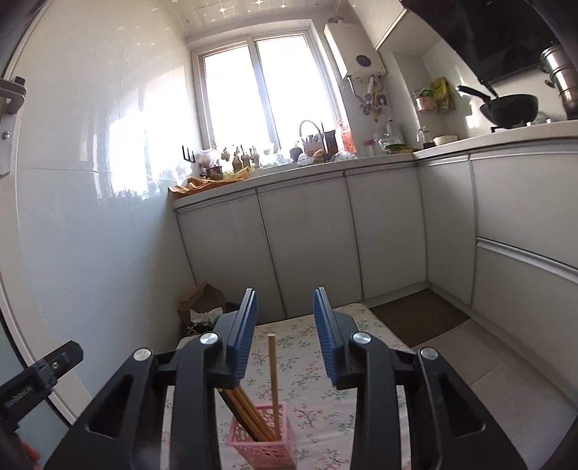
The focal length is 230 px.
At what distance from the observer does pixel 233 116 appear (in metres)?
1.535

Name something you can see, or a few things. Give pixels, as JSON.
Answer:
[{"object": "chopstick", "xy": [274, 379]}, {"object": "pink basket", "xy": [261, 446]}]

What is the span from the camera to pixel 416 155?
0.917 metres

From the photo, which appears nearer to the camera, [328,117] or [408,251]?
[408,251]

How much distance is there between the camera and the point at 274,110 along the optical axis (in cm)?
153.5

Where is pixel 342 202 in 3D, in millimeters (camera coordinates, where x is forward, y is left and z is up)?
(987, -240, 145)

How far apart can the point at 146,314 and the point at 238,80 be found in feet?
5.754

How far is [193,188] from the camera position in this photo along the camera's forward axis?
3.250ft

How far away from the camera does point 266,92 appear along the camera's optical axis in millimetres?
1505

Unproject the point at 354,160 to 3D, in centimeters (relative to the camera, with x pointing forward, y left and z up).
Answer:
(95.5, -29.6, 33.7)

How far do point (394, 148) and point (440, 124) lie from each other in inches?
17.15

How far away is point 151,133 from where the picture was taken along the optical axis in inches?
31.71

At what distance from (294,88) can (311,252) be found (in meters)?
1.321

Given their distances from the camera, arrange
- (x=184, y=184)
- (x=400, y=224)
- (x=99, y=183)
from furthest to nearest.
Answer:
1. (x=184, y=184)
2. (x=400, y=224)
3. (x=99, y=183)

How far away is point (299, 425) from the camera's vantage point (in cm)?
28.3

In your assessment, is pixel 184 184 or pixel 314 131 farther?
pixel 314 131

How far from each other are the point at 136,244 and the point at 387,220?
1.048 metres

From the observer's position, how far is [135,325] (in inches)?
20.15
